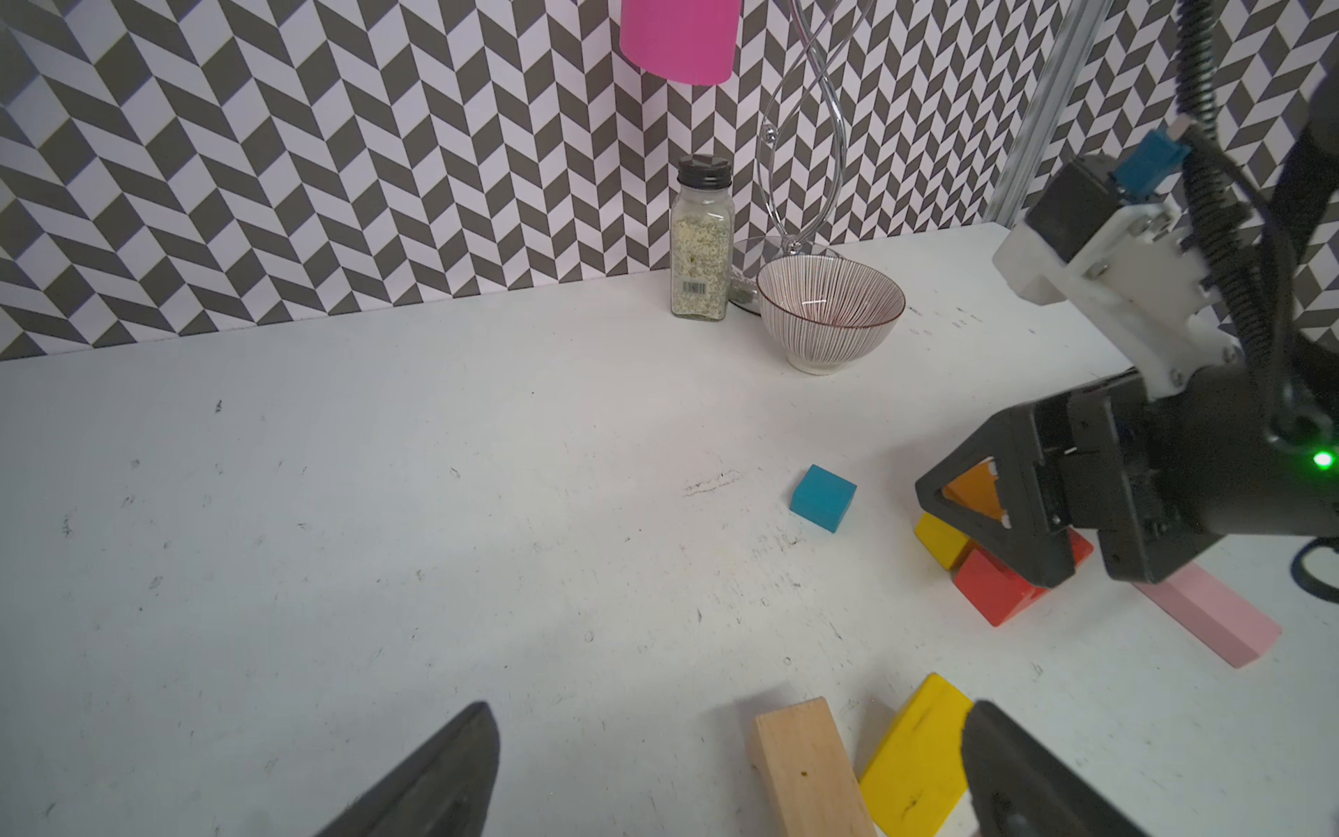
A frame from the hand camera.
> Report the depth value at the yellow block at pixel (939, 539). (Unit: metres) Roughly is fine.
0.26
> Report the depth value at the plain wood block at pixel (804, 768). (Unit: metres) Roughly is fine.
0.17
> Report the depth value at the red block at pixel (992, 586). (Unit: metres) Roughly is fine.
0.24
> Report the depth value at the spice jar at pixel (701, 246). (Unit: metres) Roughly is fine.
0.38
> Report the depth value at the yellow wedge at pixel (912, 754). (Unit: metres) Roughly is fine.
0.18
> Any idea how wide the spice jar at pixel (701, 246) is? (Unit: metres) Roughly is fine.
0.05
